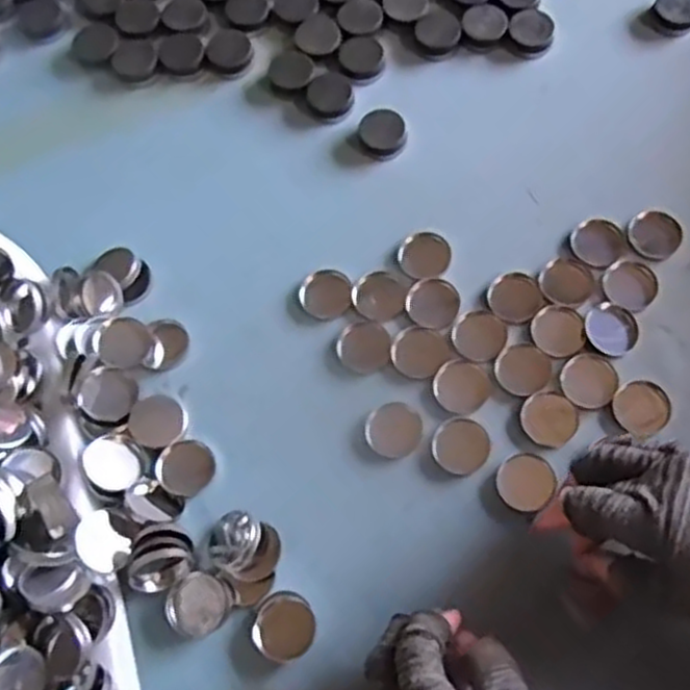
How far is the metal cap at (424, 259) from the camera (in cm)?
50.9
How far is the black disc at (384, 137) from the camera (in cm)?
54.2
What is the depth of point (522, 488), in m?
0.448
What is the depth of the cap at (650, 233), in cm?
51.3
